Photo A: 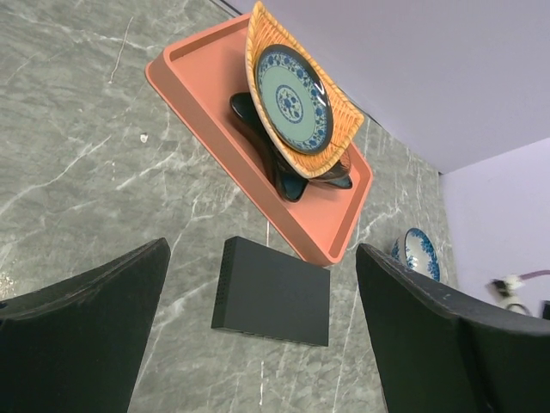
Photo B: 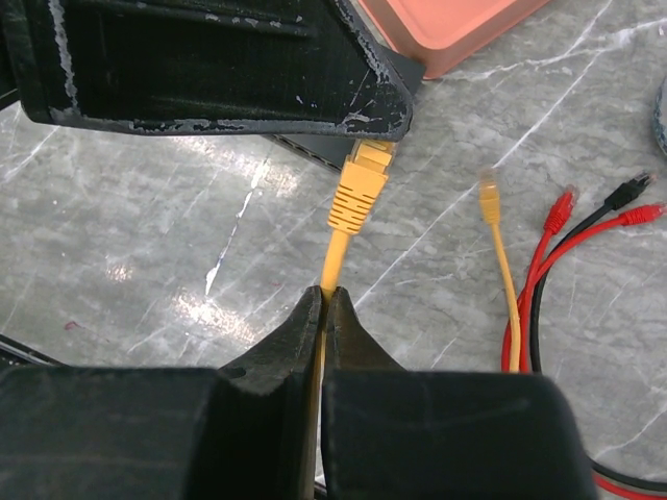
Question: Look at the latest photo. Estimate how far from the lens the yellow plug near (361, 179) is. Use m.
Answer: 0.124 m

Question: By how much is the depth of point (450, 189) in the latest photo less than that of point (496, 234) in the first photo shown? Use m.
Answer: 0.482 m

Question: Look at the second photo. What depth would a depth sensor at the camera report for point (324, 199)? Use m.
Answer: 0.334 m

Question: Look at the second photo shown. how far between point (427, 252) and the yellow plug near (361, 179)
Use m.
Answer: 0.216 m

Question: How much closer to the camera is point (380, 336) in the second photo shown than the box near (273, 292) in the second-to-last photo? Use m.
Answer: 0.063 m

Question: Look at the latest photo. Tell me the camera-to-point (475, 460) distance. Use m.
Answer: 0.030 m

